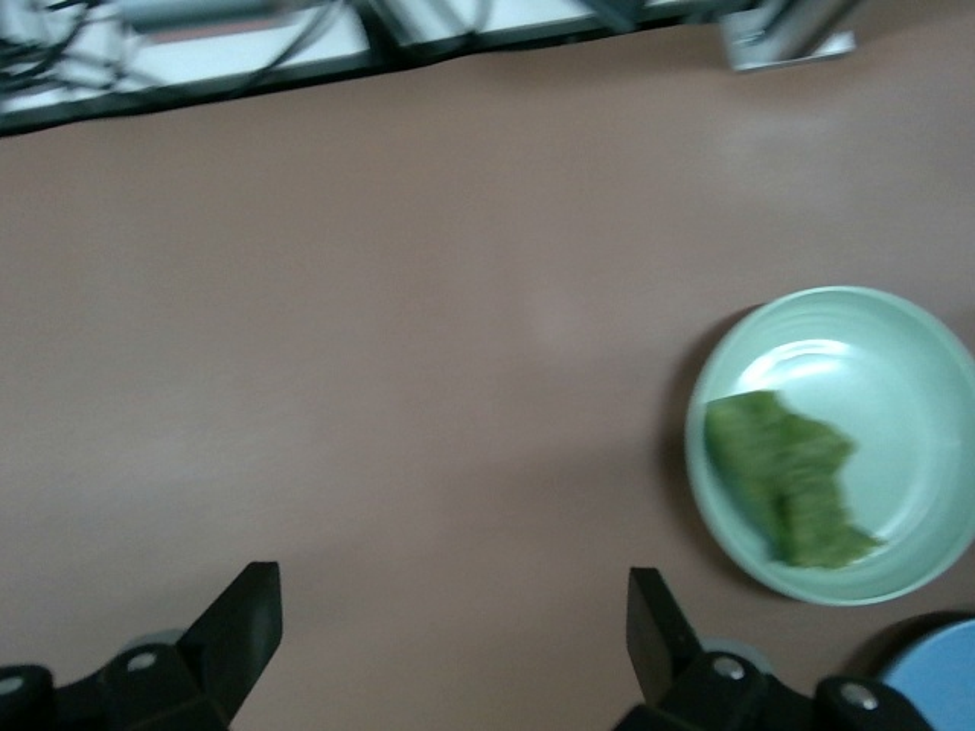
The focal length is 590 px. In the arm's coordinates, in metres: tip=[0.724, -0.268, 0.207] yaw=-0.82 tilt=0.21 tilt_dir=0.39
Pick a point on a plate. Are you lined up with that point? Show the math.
Plate: pixel (855, 358)
Spot straight below the gripper: (452, 510)
Gap right in the image ~ 0.271 m
Gap up in the image ~ 0.092 m
Image right, in the arm's axes = (cos(yaw), sin(yaw)) = (cos(-0.82), sin(-0.82)) = (0.682, -0.731)
Image up, in the arm's axes = (-sin(yaw), cos(yaw)) = (0.731, 0.682)
Move = gap right * image right + gap up * image up = 0.271 * (0.682, -0.731) + 0.092 * (0.731, 0.682) = (0.252, -0.135) m
New position = tip + move = (0.724, -0.268) + (0.252, -0.135) = (0.976, -0.403) m
Length of the move = sqrt(0.252**2 + (-0.135)**2) = 0.286 m
Lined up (within 0.02 m)? 0.286 >= 0.02, so no
